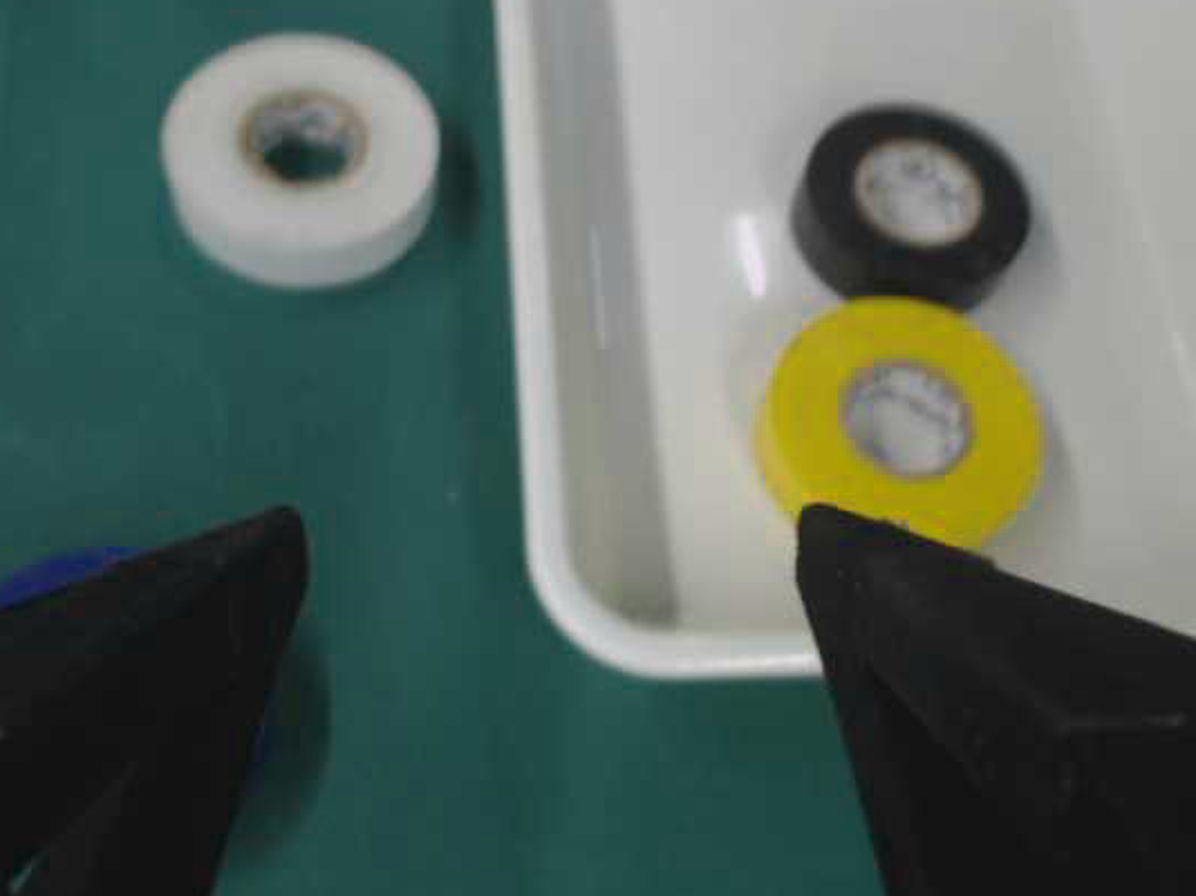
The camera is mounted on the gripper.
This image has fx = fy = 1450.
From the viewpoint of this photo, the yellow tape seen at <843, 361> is 39.2 cm away.
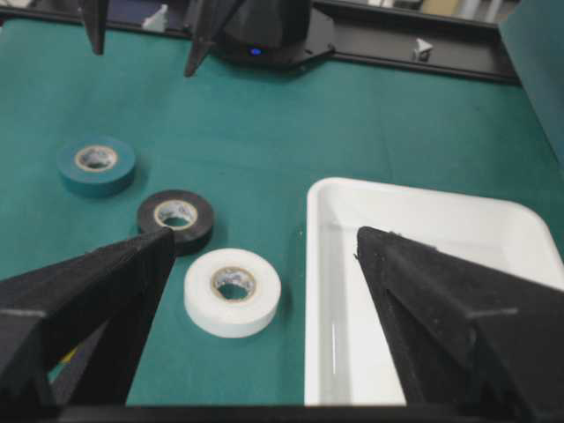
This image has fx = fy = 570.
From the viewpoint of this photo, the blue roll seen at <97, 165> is 54.5 cm away.
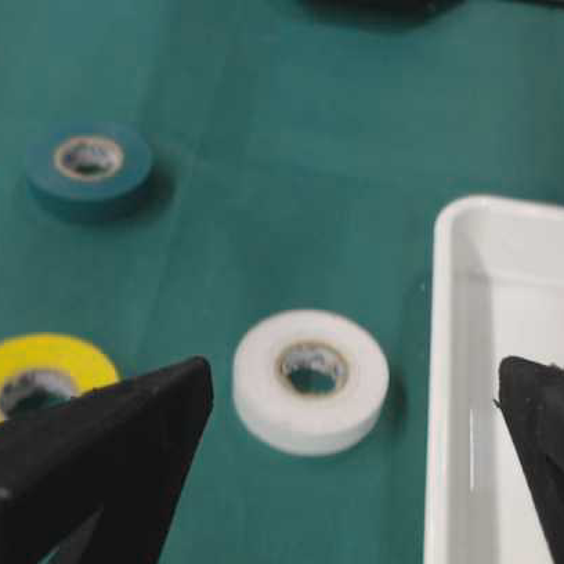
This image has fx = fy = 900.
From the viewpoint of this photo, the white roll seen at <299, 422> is 41.8 cm away.
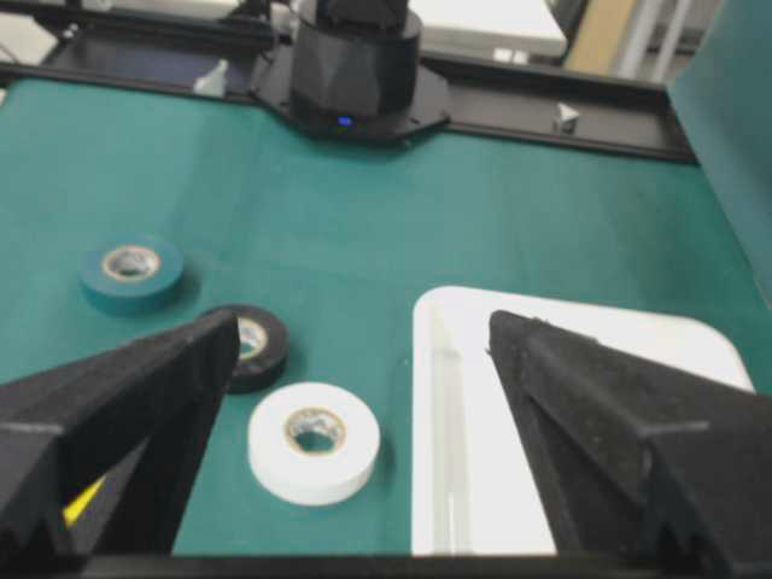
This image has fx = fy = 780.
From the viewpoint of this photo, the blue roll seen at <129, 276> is 54.1 cm away.
